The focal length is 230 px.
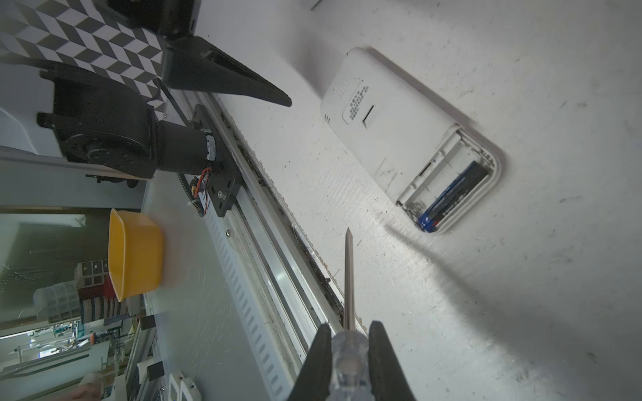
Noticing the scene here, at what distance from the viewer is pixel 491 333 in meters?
0.115

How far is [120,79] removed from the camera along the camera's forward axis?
46.1 centimetres

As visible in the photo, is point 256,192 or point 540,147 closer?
point 540,147

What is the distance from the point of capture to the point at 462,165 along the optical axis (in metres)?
0.124

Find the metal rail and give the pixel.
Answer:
(264, 243)

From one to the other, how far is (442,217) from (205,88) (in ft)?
0.560

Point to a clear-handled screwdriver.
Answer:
(348,277)

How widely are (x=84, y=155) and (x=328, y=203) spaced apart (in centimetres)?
26.7

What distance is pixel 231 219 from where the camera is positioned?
29.7cm

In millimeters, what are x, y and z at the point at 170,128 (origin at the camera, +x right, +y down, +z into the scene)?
(-225, -101, 289)

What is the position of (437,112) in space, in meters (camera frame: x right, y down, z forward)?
(0.053, -0.052, 0.126)

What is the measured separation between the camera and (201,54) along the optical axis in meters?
0.151

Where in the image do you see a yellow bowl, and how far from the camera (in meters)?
(135, 253), 0.472 meters

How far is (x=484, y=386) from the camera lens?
11.7 centimetres

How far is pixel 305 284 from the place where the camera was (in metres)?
0.209

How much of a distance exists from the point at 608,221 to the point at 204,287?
1.444 feet

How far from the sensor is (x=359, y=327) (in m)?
0.167

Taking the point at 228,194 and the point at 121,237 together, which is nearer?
the point at 228,194

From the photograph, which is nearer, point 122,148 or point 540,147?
point 540,147

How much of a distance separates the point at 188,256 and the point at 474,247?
0.458 m
